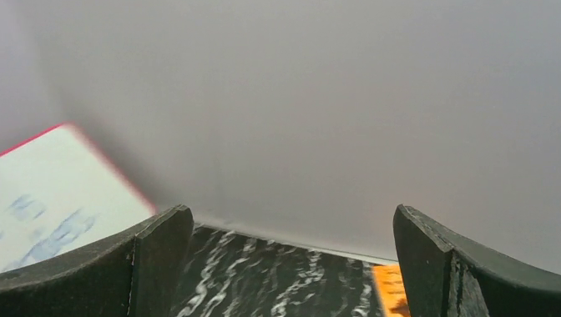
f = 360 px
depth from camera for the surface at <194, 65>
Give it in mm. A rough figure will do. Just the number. 725
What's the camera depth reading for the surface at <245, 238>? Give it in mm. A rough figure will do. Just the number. 880
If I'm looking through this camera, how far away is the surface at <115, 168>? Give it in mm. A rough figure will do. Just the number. 965
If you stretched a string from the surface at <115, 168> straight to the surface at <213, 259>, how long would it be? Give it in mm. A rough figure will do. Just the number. 364
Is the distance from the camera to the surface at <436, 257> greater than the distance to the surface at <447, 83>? nope
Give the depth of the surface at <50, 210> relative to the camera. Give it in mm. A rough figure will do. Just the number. 771
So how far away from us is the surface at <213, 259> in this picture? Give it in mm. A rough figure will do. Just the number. 832
